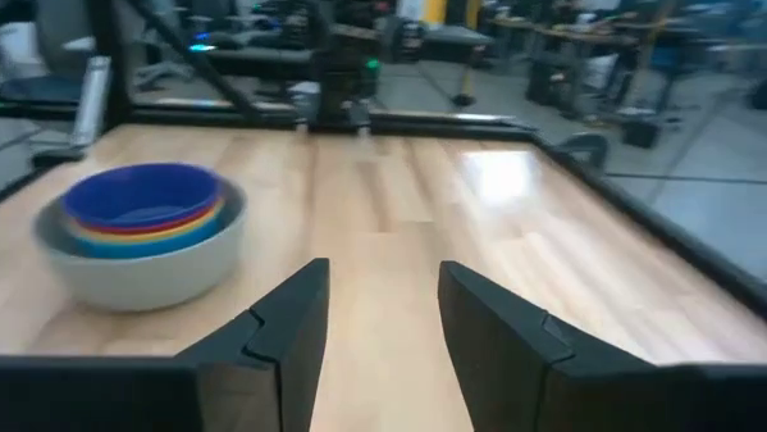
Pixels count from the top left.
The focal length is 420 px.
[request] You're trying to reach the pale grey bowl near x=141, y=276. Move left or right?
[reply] Left
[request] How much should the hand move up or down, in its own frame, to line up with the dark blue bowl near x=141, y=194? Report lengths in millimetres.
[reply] 65 millimetres down
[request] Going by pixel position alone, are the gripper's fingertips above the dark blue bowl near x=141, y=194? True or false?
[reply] False
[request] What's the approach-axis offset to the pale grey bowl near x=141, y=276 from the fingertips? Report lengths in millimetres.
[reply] 153 millimetres
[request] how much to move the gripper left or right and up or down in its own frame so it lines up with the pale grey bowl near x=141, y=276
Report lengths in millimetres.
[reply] 156 millimetres left, then 90 millimetres down
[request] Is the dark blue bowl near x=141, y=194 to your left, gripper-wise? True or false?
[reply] True
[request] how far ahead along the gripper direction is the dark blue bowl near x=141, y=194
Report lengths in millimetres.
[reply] 253 millimetres
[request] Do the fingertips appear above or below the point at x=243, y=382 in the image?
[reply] Above
